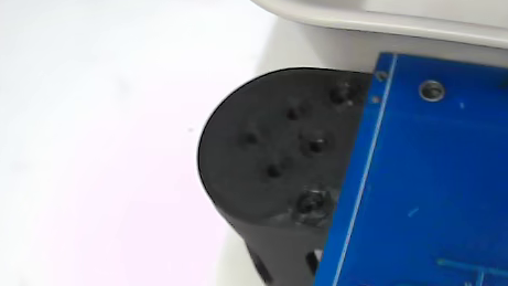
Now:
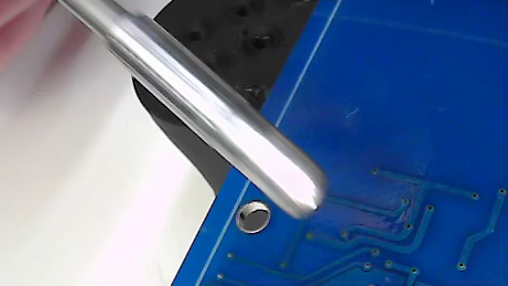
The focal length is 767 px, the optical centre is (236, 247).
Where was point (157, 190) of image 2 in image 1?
[188, 264]
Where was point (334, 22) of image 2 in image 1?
[382, 127]
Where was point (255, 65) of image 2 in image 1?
[316, 168]
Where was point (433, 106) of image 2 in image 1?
[478, 202]
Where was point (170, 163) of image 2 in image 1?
[196, 238]
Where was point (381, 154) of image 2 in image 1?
[443, 246]
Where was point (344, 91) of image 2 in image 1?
[403, 192]
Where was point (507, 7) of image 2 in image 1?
out of view
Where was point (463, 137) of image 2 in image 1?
[505, 227]
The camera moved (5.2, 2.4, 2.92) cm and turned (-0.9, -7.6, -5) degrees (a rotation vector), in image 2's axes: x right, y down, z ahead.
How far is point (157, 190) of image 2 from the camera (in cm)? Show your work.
Match in image 1: (188, 264)
Lens distortion: small
Corrected for the turn = (188, 264) rotated by (0.9, 7.6, 5) degrees = (289, 252)
Parallax in x = 289 - 157 = 132 px
Pixels from centre = 289 - 236 = 53 px
Depth = (focal length · move right - pixels from centre · move ahead) / parallax = (767 · 5.2 - 53 · 2.92) / 132 = (3988.4 - 154.76) / 132 = 3833.64 / 132 = 29.0 cm
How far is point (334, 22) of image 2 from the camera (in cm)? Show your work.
Match in image 1: (382, 127)
Lens distortion: too large to triangulate
Depth by eye ≈ 19.1 cm
